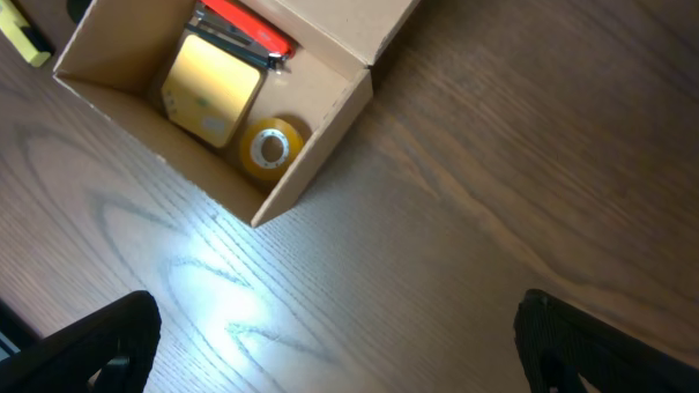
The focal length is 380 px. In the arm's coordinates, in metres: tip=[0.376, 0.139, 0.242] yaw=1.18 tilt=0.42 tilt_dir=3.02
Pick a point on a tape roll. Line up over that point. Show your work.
Tape roll: pixel (272, 128)
Spot straight below the gripper: (365, 215)
Offset right in the picture ≈ -0.083 m
Offset up in the picture ≈ 0.078 m
Picture right, in the arm's axes = (cos(yaw), sin(yaw)) = (cos(1.18), sin(1.18)) = (0.381, 0.925)
Picture up, in the arm's axes = (-sin(yaw), cos(yaw)) = (-0.925, 0.381)
Move = offset right · picture right + offset up · picture up = -0.083 · (0.381, 0.925) + 0.078 · (-0.925, 0.381) = (-0.104, -0.047) m
Goal = tip + move = (0.376, 0.139) + (-0.104, -0.047) = (0.272, 0.092) m
Distance to move = √((-0.104)² + (-0.047)²) = 0.114 m
Lined up before the move (within 0.02 m)? 0.114 ≥ 0.02, so no
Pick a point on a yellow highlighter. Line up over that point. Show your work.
Yellow highlighter: pixel (25, 38)
Spot straight below the gripper: (365, 215)
Offset right in the picture ≈ -0.334 m
Offset up in the picture ≈ 0.170 m
Picture right, in the arm's axes = (cos(yaw), sin(yaw)) = (cos(1.18), sin(1.18)) = (0.381, 0.925)
Picture up, in the arm's axes = (-sin(yaw), cos(yaw)) = (-0.925, 0.381)
Move = offset right · picture right + offset up · picture up = -0.334 · (0.381, 0.925) + 0.170 · (-0.925, 0.381) = (-0.285, -0.244) m
Goal = tip + move = (0.376, 0.139) + (-0.285, -0.244) = (0.091, -0.105) m
Distance to move = √((-0.285)² + (-0.244)²) = 0.375 m
Lined up before the move (within 0.02 m)? 0.375 ≥ 0.02, so no
